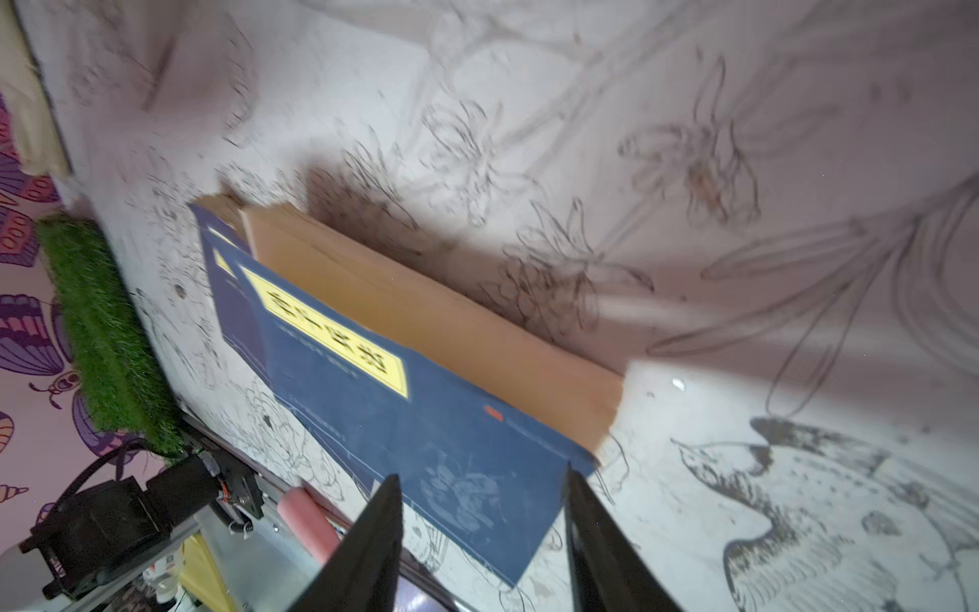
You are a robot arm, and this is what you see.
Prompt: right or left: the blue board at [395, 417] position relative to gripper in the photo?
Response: Left

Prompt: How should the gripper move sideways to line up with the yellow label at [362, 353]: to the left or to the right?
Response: Left

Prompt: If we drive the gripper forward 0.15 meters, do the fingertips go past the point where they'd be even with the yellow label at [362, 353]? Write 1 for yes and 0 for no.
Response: 1

